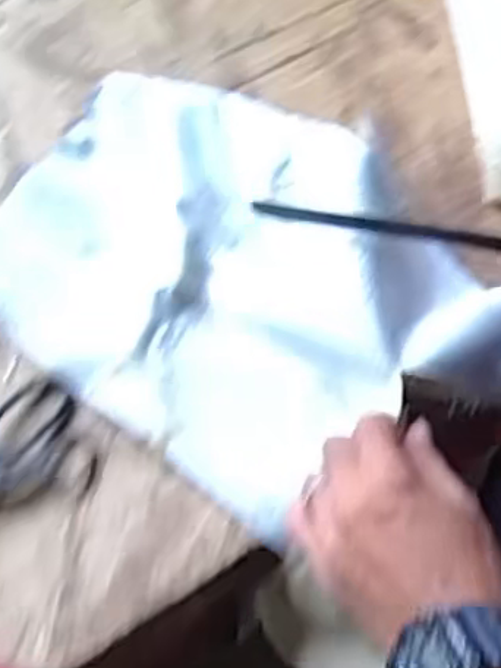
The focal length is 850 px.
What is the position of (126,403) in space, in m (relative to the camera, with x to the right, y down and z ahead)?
(-0.078, 0.041, 0.550)

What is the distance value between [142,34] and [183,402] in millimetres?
295

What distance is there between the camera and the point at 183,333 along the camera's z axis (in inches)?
22.21

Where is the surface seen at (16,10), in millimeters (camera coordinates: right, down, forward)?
(-190, -259, 650)

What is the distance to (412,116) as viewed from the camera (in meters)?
0.618

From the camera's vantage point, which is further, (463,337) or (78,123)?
(78,123)

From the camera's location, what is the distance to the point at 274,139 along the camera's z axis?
0.568 metres

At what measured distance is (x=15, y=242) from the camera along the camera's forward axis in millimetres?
586

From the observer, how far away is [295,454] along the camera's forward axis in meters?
0.553

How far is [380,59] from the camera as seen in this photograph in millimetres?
626

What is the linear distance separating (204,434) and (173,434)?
0.019 metres

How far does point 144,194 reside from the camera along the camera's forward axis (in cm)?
58.6

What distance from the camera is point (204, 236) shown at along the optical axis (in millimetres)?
578

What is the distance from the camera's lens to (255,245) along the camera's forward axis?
564mm

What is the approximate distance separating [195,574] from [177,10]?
1.359 ft

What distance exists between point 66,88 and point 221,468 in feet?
1.010

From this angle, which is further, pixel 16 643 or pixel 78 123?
pixel 78 123

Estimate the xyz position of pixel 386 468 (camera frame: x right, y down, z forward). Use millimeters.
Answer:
(68, 64, 446)

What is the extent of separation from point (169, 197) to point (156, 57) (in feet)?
0.441

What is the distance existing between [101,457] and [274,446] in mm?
107
